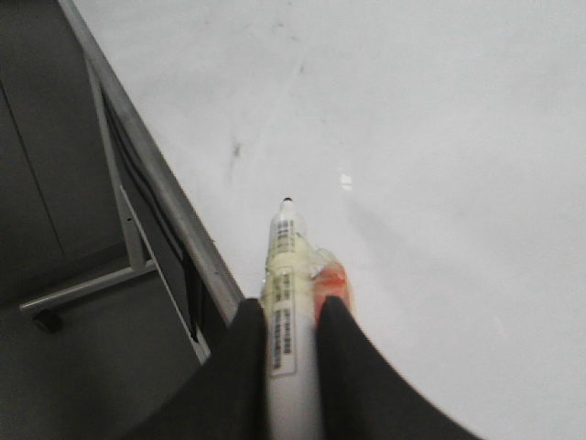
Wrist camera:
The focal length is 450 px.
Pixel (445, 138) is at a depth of 24 cm.
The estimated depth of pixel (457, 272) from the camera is 22 cm.
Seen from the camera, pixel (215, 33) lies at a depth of 39 cm.
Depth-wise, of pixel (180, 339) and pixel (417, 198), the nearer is pixel (417, 198).
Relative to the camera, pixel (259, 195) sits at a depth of 31 cm.
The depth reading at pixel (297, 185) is 29 cm.
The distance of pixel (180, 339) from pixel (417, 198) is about 108 cm.
